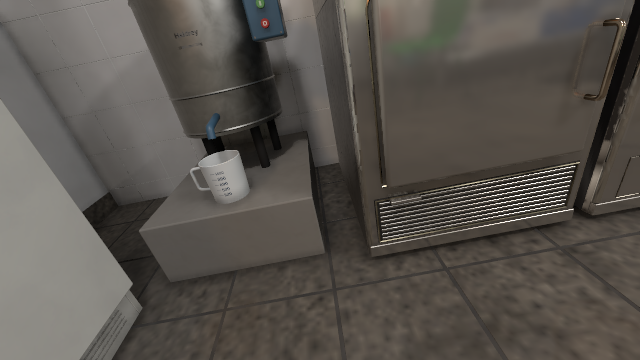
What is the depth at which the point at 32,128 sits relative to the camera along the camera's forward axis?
3.723 ft

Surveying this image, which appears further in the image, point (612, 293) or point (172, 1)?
point (172, 1)

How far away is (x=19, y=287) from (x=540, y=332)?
1.012 meters

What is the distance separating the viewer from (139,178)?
143.8 cm

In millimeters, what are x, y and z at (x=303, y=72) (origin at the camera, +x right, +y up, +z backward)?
(-78, 507, -1255)

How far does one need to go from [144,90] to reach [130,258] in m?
0.758

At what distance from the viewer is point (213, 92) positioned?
82.3cm

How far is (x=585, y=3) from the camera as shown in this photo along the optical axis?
19.50 inches

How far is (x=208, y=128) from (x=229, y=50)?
246 mm

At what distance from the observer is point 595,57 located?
0.540 metres

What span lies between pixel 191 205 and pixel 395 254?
65.9cm

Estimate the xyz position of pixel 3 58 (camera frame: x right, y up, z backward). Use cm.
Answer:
(-128.2, 49.2, -107.7)

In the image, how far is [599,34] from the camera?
1.710 feet

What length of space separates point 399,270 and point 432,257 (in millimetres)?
108

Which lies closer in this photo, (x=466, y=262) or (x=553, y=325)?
(x=553, y=325)

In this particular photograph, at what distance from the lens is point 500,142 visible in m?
0.611

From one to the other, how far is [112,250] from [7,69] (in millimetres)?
849

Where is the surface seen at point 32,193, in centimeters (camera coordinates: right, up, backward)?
(-58.3, -2.7, -53.9)

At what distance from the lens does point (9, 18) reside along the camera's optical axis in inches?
42.85

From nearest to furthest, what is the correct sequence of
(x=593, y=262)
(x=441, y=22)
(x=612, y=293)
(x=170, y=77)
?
(x=441, y=22) < (x=612, y=293) < (x=593, y=262) < (x=170, y=77)

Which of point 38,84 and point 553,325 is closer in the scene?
point 553,325

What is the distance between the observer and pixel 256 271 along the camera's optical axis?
849mm

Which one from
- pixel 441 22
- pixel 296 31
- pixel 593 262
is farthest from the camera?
pixel 296 31
